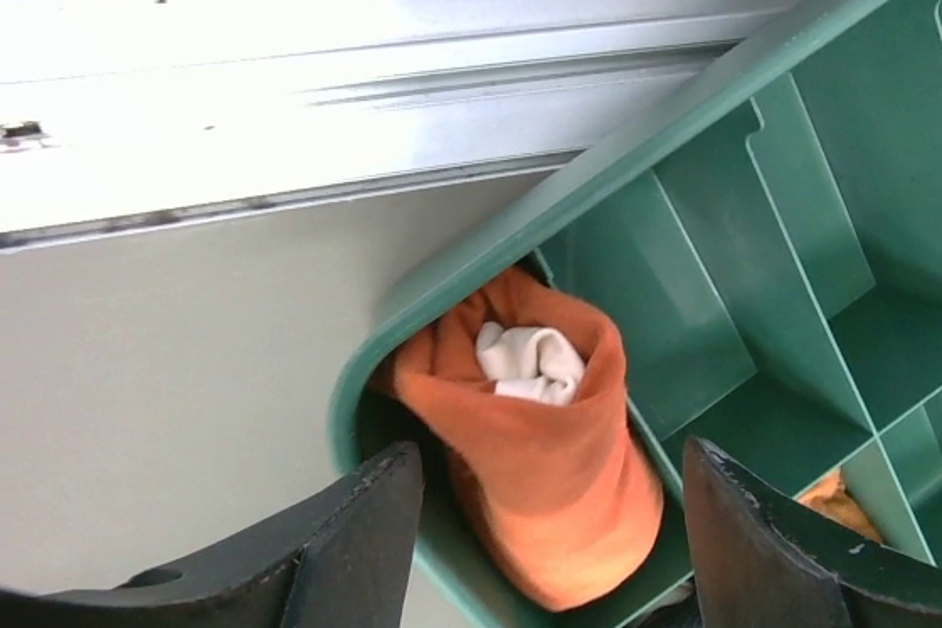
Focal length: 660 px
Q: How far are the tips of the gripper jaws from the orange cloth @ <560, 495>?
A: About 0.012 m
